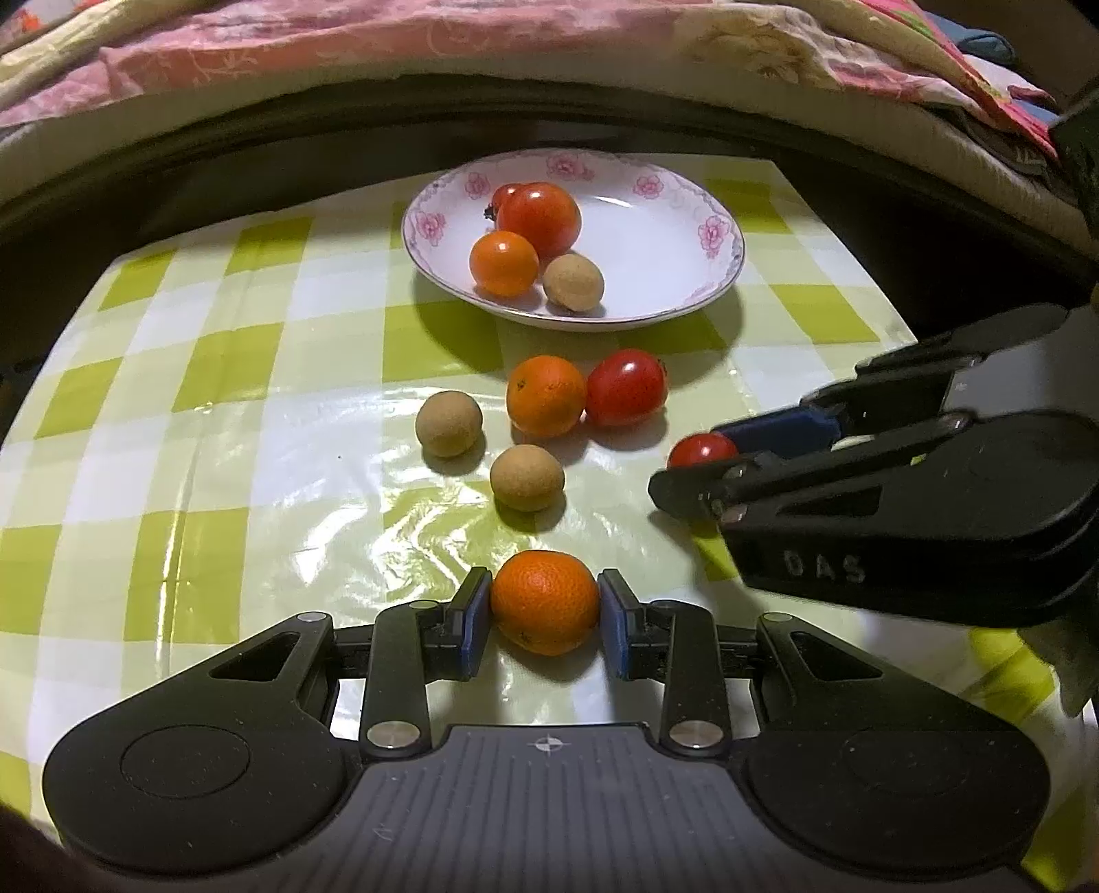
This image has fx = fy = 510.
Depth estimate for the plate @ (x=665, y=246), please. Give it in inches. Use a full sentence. From where the picture was taken, the plate @ (x=665, y=246) is about 10.9 in away.
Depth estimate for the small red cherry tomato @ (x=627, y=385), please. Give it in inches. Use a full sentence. From where the picture was taken, the small red cherry tomato @ (x=627, y=385) is about 7.7 in away.
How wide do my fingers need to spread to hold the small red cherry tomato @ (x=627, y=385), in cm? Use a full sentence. To fit around the small red cherry tomato @ (x=627, y=385), the fingers should spread 3.2 cm.
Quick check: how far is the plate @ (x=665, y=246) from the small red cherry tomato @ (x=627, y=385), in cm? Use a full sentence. The small red cherry tomato @ (x=627, y=385) lies at a distance from the plate @ (x=665, y=246) of about 13.2 cm.
